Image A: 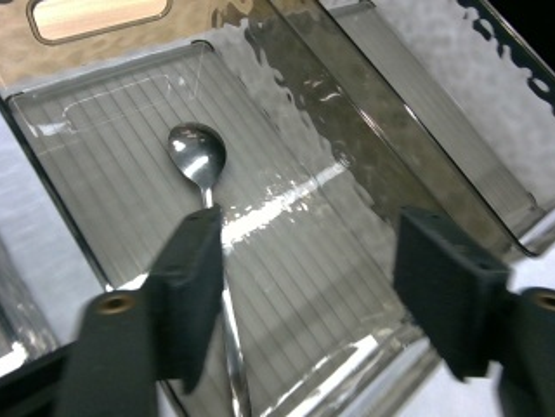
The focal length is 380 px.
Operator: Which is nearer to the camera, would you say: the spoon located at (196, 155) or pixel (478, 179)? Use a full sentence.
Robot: Between the spoon located at (196, 155) and pixel (478, 179), the one closer to the camera is the spoon located at (196, 155).
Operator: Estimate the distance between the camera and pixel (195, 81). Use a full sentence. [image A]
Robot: Pixel (195, 81) lies at roughly 27.9 cm from the camera.
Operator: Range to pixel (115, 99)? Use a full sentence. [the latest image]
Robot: From the lens, pixel (115, 99) is about 25.5 cm away.
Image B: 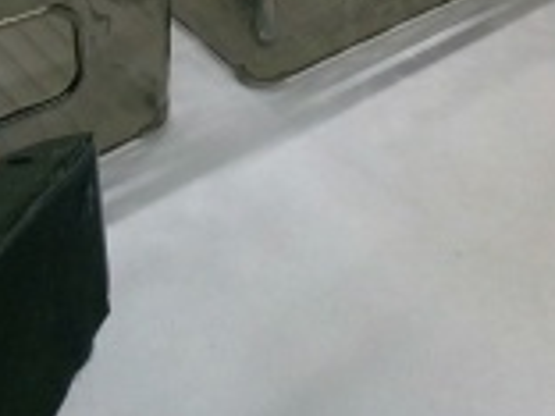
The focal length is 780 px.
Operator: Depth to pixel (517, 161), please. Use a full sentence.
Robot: The depth of pixel (517, 161) is 26.4 cm.
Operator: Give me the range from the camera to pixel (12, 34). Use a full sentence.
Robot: The distance between the lens and pixel (12, 34) is 27.8 cm.
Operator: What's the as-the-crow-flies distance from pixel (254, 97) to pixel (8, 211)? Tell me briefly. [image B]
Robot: Straight-line distance, pixel (254, 97) to pixel (8, 211): 19.6 cm.
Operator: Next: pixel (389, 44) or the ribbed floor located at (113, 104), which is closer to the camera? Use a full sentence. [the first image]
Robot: For pixel (389, 44) versus the ribbed floor located at (113, 104), closer to the camera is the ribbed floor located at (113, 104).
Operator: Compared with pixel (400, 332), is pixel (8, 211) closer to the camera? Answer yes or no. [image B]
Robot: yes
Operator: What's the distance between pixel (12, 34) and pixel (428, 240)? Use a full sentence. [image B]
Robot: The distance separating pixel (12, 34) and pixel (428, 240) is roughly 16.3 cm.
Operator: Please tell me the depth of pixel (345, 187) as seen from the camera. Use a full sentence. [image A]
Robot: From where the picture was taken, pixel (345, 187) is about 26.3 cm away.
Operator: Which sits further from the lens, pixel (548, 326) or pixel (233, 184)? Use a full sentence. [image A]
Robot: Of pixel (233, 184) and pixel (548, 326), the one farther from the camera is pixel (233, 184).
